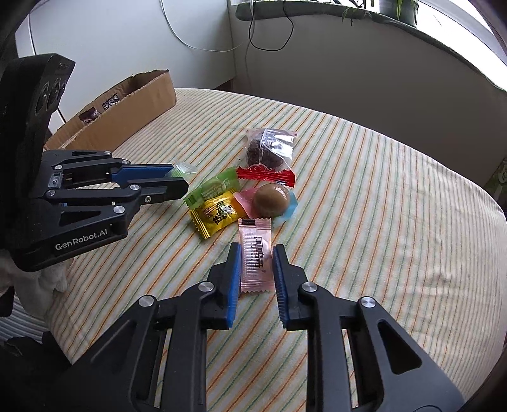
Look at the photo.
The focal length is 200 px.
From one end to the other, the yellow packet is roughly 3.8 centimeters.
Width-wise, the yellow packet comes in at 2.4 centimeters.
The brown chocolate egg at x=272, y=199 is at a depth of 14.3 centimeters.
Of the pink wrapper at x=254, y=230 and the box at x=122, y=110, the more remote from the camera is the box.
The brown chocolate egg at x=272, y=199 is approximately 2.7 centimeters in width.
